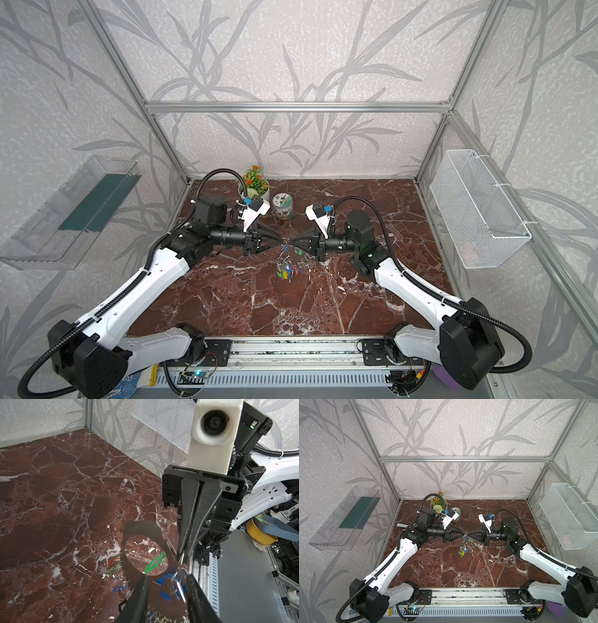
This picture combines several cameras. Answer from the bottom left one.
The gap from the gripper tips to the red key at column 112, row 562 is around 312 mm.
